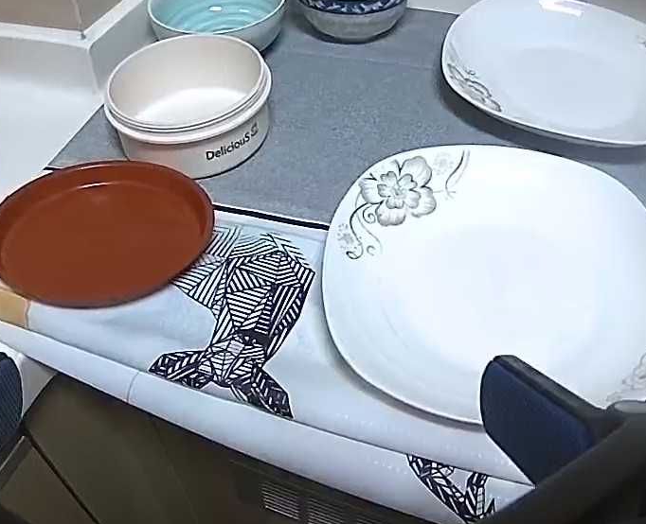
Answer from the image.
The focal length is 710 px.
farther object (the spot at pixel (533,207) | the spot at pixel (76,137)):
The spot at pixel (76,137)
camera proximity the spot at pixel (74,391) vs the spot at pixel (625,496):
The spot at pixel (625,496)
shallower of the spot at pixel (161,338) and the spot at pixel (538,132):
The spot at pixel (161,338)
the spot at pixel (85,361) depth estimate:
36.8cm
